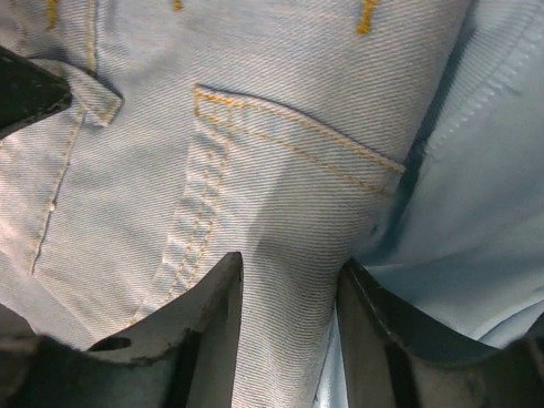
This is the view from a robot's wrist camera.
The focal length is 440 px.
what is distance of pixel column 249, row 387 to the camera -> 17cm
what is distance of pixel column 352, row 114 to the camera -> 13cm
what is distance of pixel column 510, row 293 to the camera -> 13cm
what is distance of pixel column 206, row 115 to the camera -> 16cm
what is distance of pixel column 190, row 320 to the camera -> 9cm
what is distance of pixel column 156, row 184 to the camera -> 18cm
